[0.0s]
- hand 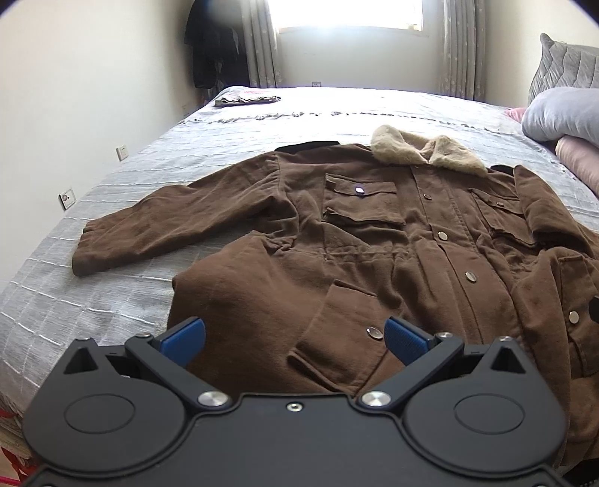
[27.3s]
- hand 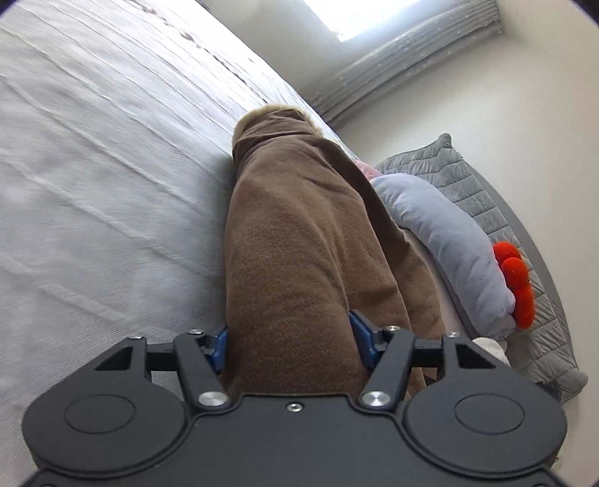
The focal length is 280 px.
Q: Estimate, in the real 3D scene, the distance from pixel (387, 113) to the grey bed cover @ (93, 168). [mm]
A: The distance is about 2543 millimetres.
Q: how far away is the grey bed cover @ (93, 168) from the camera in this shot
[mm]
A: 187 millimetres from the camera.
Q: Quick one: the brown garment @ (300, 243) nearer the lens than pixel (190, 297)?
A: yes
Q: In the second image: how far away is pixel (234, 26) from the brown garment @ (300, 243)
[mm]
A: I'd say 2410 millimetres.
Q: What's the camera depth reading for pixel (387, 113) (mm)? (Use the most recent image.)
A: 2185 millimetres.
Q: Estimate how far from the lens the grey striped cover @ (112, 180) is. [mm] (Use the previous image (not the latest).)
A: About 614 millimetres.
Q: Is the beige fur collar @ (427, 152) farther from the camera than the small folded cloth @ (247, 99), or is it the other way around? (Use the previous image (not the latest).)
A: The small folded cloth sits farther back.
